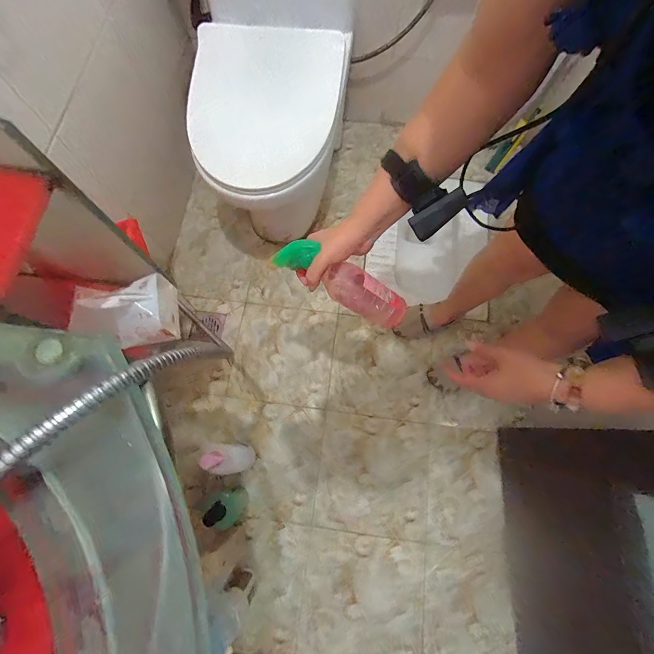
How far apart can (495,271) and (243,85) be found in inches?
30.95

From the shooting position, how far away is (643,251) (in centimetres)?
40.1

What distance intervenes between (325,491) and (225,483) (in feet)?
0.880

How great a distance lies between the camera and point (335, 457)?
0.924 meters

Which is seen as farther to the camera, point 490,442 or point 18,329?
point 490,442

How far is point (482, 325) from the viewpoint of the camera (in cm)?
102.1

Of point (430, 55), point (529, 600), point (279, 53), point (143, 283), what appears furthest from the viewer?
point (430, 55)

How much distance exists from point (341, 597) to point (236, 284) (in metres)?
0.929

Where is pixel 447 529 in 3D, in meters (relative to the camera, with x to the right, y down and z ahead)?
(0.317, 0.535, 0.865)

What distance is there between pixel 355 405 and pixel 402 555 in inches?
15.51

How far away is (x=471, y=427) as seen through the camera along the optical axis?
0.941 m

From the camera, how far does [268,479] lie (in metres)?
0.899

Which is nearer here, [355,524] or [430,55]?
[355,524]

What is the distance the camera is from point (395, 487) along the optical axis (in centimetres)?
88.9

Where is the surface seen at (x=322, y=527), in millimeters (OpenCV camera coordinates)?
(-12, 529, 867)

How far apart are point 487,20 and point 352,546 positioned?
101.0 cm

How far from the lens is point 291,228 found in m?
1.185

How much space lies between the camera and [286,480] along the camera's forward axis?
902mm

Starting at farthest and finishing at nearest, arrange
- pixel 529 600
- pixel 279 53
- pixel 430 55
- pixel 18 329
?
pixel 430 55, pixel 279 53, pixel 529 600, pixel 18 329

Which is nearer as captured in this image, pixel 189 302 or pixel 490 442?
pixel 490 442

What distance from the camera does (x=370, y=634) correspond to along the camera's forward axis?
2.658 ft

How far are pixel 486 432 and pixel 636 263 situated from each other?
2.114ft

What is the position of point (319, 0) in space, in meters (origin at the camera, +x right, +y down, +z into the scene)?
(-0.018, -0.779, 0.783)
